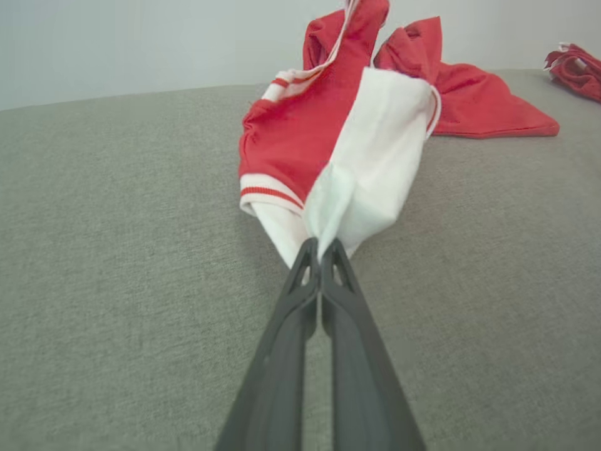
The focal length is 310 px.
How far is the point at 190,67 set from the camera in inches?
21.08

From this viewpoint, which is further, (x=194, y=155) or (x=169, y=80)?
(x=169, y=80)

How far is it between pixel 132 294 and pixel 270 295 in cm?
7.6

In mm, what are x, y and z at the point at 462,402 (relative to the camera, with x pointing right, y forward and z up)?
(80, 140, -87)

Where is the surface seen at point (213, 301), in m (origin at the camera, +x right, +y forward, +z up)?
(-0.048, 0.168, -0.042)

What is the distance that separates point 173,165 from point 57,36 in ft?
1.329

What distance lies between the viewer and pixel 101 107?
12.71 inches

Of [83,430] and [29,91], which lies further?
[29,91]

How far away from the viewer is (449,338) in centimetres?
16.0

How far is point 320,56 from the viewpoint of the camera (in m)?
0.268

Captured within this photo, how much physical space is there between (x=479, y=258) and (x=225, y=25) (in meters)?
0.532

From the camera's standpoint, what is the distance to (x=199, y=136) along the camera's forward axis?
0.907ft

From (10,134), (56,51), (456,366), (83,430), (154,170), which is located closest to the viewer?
(83,430)

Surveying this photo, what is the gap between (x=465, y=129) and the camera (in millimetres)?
297

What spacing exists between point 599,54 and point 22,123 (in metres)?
1.184

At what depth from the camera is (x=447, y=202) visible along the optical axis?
9.32 inches

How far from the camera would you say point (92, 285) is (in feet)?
0.559

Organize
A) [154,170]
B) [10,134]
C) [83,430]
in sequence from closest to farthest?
[83,430] → [154,170] → [10,134]

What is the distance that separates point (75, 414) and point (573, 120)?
54.0cm

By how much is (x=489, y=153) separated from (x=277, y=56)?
1.409 feet

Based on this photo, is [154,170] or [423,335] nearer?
[423,335]

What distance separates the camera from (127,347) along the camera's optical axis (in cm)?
15.0

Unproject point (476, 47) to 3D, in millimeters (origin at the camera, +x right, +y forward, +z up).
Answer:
(391, 659, 398)
